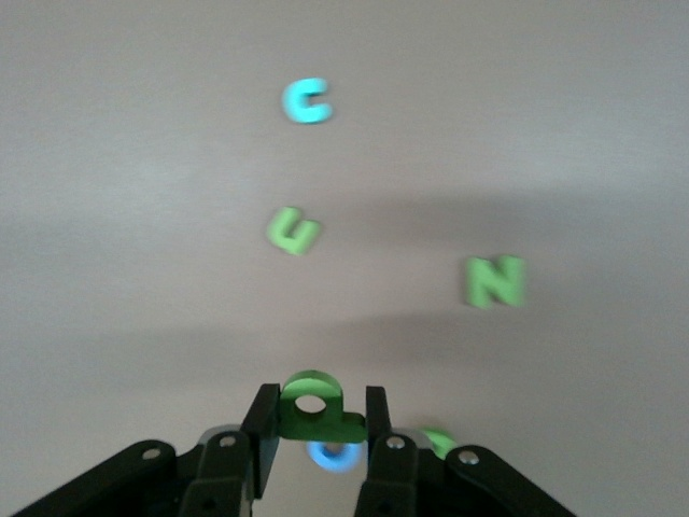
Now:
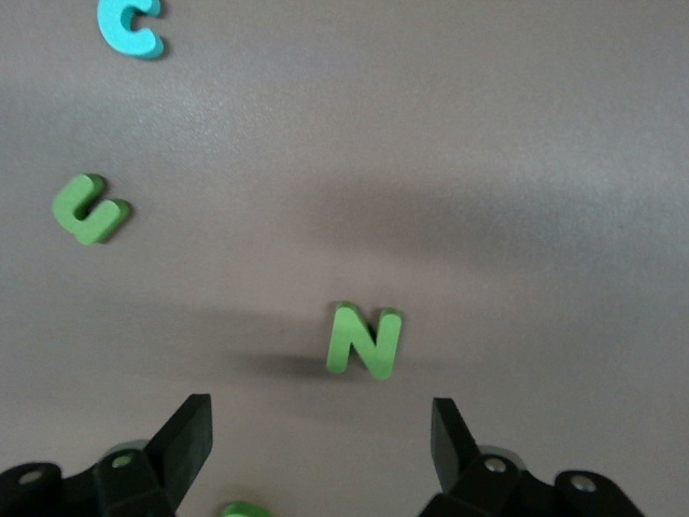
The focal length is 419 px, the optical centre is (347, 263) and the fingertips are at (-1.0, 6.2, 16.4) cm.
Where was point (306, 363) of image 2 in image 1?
[456, 309]
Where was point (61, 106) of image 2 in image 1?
[265, 165]
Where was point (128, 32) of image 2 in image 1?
[305, 108]
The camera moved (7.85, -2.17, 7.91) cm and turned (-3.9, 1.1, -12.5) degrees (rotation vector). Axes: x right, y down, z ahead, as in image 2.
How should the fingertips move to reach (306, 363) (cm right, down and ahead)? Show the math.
Match in image 1: (456, 309)
Lens distortion: small
Corrected for the turn = (456, 309) rotated by (3.9, -1.1, 12.5) degrees = (437, 302)
Parallax in x = 437 − 306 = 131 px
Pixels from centre = 437 − 347 = 90 px
Depth = (focal length × move right − pixels from centre × move ahead) / parallax = (419 × 7.85 − 90 × 7.91) / 131 = (3289.15 − 711.9) / 131 = 2577.25 / 131 = 19.7 cm
Right of the camera = (x − centre x) × depth / focal length = (306 − 347) × 19.7 / 419 = -1.9 cm
Down from the camera = (y − centre y) × depth / focal length = (363 − 263) × 19.7 / 419 = 4.7 cm
Offset = (right, down, depth) − fingertips = (-1.9, 4.7, 19.7) − (-1.0, 6.2, 16.4) = (-0.9, -1.5, 3.3) cm
Between the fingers? no
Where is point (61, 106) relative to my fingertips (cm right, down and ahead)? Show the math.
Match in image 1: (265, 165)
Lens distortion: small
Corrected for the turn = (265, 165) rotated by (3.9, -1.1, 12.5) degrees = (282, 117)
Parallax in x = 282 − 61 = 221 px
Pixels from centre = 282 − 347 = -65 px
Depth = (focal length × move right − pixels from centre × move ahead) / parallax = (419 × 7.85 − (-65) × 7.91) / 221 = (3289.15 − (-514.15)) / 221 = 3803.3 / 221 = 17.2 cm
Right of the camera ≈ -11.9 cm
Down from the camera ≈ -6.5 cm
Offset = (right, down, depth) − fingertips = (-11.9, -6.5, 17.2) − (-1.0, 6.2, 16.4) = (-10.9, -12.7, 0.8) cm
Between the fingers? no
